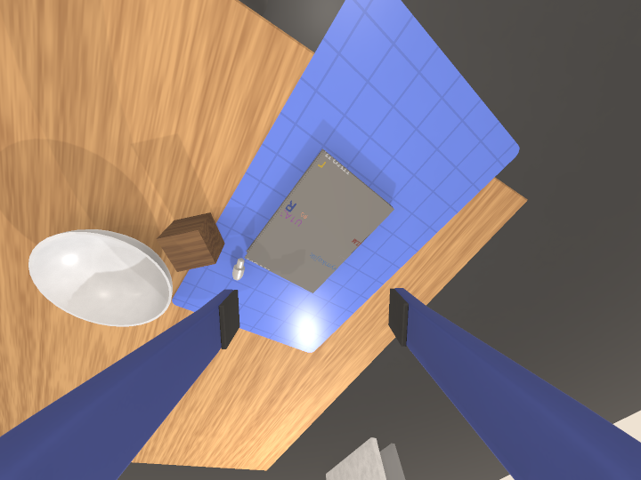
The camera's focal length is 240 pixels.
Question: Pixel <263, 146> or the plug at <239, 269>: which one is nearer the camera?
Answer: pixel <263, 146>

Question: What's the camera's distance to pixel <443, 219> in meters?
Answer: 0.346 meters

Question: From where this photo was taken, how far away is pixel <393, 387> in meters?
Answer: 1.858 meters

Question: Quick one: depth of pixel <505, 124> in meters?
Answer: 0.942 meters

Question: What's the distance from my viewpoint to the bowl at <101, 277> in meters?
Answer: 0.332 meters

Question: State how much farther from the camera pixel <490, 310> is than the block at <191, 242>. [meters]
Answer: 1.238 meters

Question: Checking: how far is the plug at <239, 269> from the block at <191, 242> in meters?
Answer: 0.083 meters

